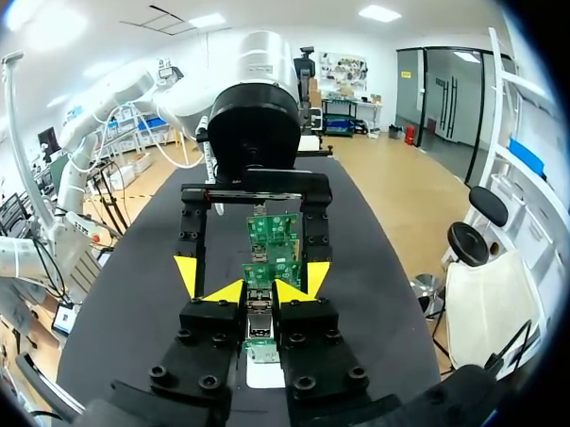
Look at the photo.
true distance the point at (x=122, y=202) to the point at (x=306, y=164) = 2558 mm
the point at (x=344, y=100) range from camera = 3434 mm
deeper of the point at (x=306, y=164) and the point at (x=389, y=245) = The point at (x=306, y=164)
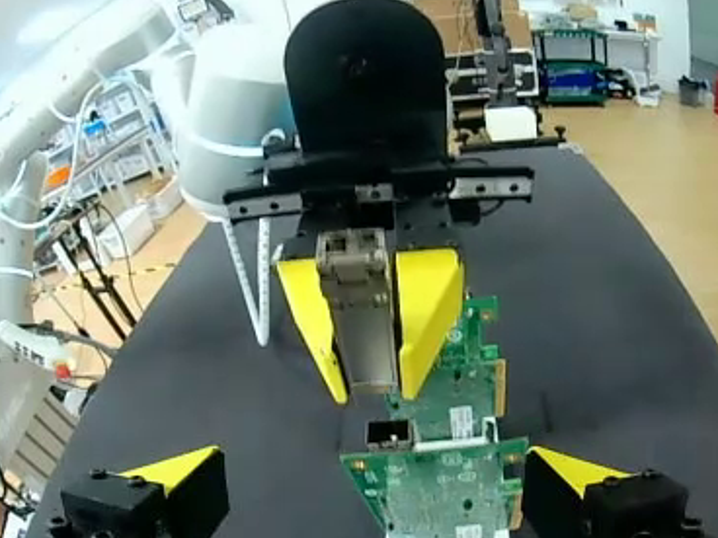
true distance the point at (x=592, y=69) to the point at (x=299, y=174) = 3981 mm
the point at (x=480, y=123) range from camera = 2484 mm
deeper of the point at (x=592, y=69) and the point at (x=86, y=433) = The point at (x=592, y=69)
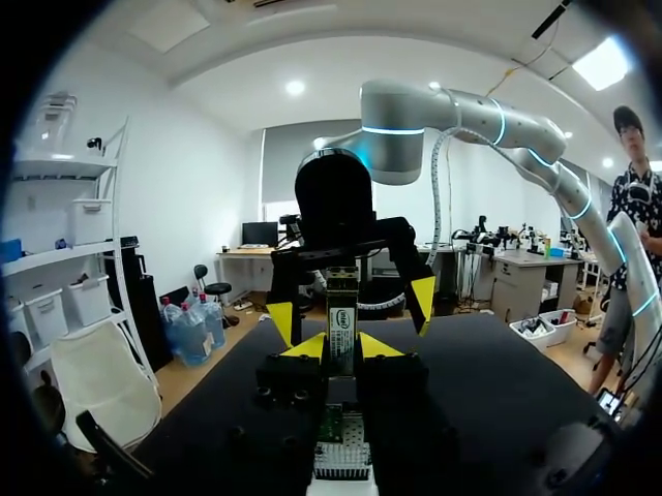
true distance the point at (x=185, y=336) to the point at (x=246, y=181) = 2538 mm
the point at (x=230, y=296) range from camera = 2687 mm
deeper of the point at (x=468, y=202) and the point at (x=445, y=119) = The point at (x=468, y=202)
